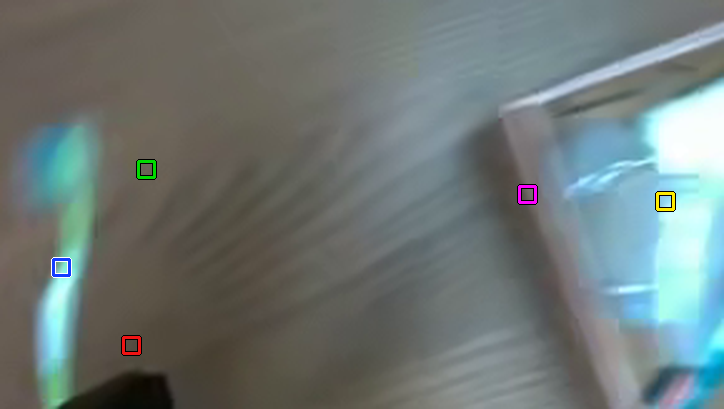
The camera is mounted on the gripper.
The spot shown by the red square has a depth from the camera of 407 mm.
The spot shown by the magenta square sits 400 mm from the camera.
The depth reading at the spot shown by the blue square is 407 mm.
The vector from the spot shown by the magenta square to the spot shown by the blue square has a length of 221 mm.
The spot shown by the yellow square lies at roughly 385 mm from the camera.
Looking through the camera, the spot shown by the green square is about 406 mm away.
